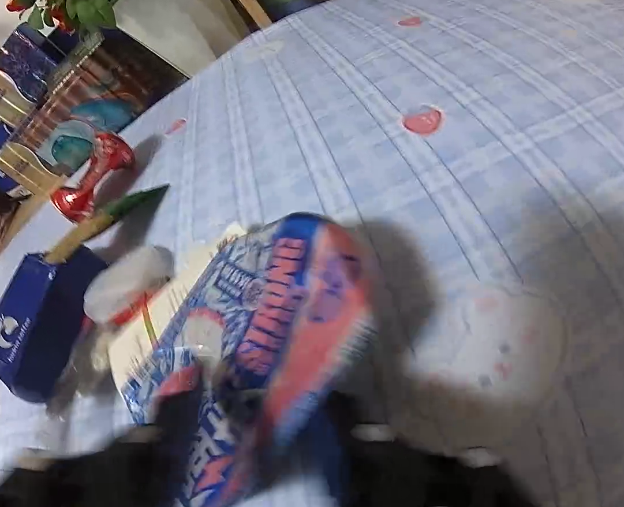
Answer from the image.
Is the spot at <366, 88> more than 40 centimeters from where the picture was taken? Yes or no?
No.

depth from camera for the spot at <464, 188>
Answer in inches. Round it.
6 inches.

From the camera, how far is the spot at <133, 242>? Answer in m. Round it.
0.26 meters.

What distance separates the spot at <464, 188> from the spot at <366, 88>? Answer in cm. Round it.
12 centimeters.

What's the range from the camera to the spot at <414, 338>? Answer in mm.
130 millimeters.

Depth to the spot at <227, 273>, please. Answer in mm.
134 millimeters.

